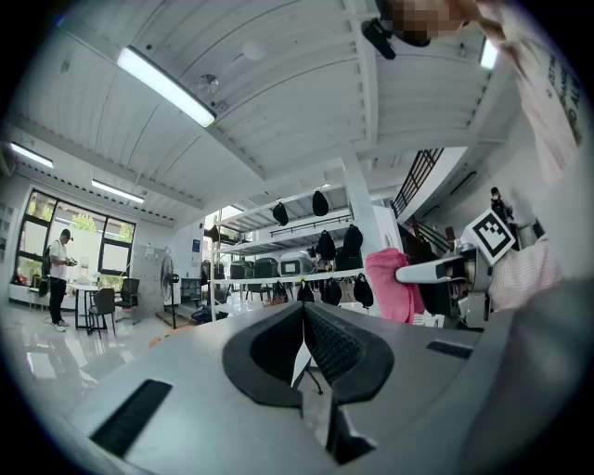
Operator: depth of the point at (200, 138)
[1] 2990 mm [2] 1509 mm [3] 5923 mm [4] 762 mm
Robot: [2]
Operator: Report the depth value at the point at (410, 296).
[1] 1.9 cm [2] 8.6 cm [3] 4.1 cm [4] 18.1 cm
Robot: [4]
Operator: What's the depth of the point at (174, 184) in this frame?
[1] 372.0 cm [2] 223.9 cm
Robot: [2]
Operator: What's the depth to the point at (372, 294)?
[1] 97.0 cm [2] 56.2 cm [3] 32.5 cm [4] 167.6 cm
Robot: [1]
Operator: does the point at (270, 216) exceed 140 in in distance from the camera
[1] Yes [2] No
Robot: [2]
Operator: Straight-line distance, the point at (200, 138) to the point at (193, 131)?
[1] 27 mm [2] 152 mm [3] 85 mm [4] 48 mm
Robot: [2]
